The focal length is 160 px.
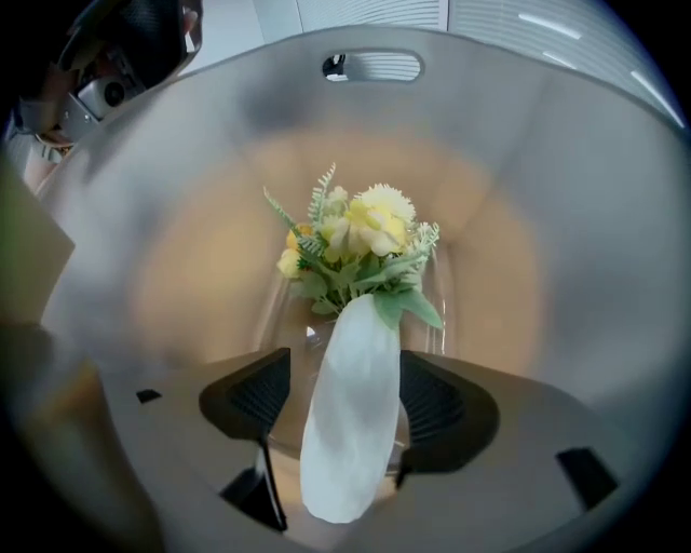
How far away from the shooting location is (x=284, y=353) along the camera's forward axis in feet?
0.28

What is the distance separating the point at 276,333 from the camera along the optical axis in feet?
0.68

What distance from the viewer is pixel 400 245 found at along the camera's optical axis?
13.9 cm

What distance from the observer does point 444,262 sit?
227mm

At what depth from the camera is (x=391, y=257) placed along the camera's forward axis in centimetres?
14.1

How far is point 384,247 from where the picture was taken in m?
0.14

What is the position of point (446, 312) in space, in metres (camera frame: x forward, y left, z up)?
(0.201, -0.136, -0.055)

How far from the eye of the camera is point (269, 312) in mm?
217

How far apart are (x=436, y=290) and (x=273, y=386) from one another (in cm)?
22.3

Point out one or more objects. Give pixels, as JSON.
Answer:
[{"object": "blooms", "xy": [362, 242]}]

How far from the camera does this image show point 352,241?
14.6 cm

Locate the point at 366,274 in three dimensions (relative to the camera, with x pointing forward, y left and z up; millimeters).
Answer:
(146, -17, -2)
